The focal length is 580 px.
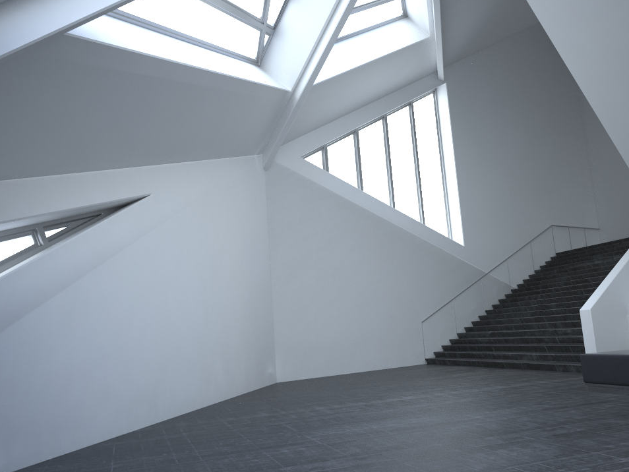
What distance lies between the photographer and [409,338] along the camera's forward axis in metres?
17.6

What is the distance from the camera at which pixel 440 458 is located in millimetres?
5218

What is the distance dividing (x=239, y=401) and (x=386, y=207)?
872 cm

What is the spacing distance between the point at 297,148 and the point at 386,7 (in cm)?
484

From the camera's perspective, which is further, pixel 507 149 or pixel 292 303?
pixel 507 149

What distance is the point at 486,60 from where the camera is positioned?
22238mm

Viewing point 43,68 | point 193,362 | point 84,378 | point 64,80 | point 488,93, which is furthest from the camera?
point 488,93

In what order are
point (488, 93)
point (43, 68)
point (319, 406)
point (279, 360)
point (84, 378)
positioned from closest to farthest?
point (43, 68), point (84, 378), point (319, 406), point (279, 360), point (488, 93)

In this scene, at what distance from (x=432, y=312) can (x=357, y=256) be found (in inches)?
131

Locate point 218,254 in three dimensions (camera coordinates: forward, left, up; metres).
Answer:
(12.01, 1.96, -0.37)

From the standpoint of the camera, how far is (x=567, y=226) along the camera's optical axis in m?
23.3

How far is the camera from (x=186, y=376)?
1007 cm

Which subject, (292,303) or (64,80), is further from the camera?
(292,303)

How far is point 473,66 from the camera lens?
21677 mm

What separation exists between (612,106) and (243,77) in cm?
861

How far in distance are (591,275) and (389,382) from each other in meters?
8.59

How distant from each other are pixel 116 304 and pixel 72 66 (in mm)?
3304

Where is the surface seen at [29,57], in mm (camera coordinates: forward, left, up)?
(5888, 2844, 1779)

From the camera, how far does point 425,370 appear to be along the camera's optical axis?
50.5 ft

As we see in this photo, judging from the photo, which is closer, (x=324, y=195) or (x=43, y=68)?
(x=43, y=68)

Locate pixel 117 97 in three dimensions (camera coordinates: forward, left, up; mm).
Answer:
(7742, 2597, 1825)

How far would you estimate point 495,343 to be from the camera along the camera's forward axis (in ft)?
53.5

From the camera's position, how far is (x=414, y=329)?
17.8 m
